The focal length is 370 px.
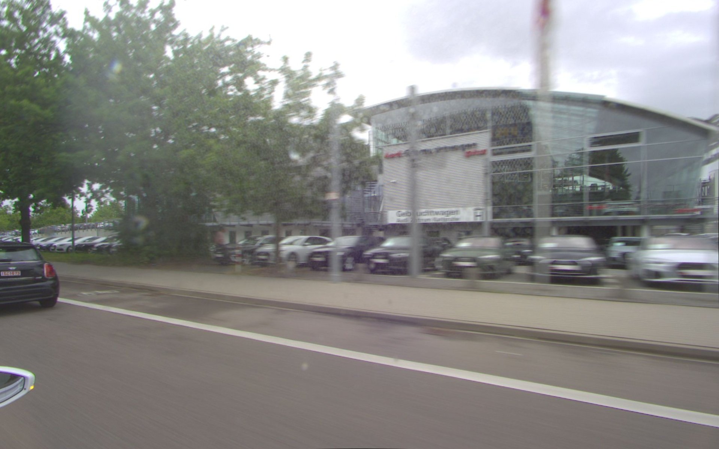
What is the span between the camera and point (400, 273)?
543 inches

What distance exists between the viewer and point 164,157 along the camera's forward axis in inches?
538

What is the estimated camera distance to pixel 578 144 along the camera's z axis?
3501 cm

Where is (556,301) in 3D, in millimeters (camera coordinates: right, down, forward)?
(3908, 1331, 7304)

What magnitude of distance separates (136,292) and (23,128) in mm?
9349

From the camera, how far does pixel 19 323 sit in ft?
21.3

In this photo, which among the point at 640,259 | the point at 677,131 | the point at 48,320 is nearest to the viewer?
the point at 48,320

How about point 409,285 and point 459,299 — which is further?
point 409,285

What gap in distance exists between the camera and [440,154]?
1131 inches

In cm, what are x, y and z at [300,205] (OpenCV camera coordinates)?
(-191, -79, 1178)

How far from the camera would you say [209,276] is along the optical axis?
39.8 feet

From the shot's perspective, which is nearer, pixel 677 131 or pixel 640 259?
pixel 640 259

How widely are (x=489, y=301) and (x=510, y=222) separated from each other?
20.5 metres

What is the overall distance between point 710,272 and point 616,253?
11.2m

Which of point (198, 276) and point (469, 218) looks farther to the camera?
point (469, 218)

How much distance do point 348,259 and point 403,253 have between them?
8.40ft

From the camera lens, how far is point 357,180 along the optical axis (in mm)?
14093

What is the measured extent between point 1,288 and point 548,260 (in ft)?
40.4

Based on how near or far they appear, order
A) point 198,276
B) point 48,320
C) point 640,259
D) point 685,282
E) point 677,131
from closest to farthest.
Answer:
point 48,320
point 685,282
point 640,259
point 198,276
point 677,131

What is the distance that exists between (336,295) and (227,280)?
437 centimetres

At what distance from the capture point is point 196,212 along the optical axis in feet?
73.2

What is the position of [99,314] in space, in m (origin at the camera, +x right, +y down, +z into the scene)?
(-5.18, 1.59, 7.32)

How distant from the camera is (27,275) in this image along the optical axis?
7.04 metres
